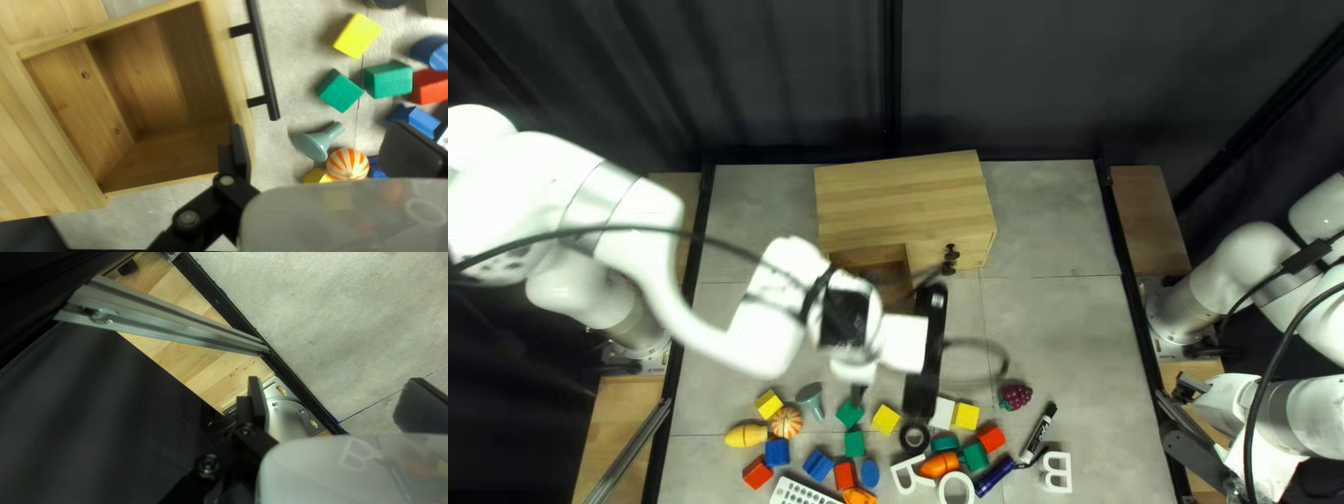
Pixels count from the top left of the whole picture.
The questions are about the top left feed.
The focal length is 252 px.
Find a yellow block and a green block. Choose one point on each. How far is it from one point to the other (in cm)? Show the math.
Yellow block: pixel (357, 36), depth ≈ 27.0 cm
Green block: pixel (339, 91), depth ≈ 30.7 cm
Difference across the image ≈ 5.3 cm
Depth difference = 30.7 − 27.0 = 3.7 cm
Distance = √(difference across the image² + depth difference²) = √(5.3² + 3.7²) = 6.5 cm
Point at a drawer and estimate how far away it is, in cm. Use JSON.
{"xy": [231, 88], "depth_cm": 20.4}
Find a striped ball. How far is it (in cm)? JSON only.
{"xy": [348, 163], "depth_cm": 34.0}
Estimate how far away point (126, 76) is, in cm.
34.4
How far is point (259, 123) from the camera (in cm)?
37.2
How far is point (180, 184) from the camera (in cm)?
44.8
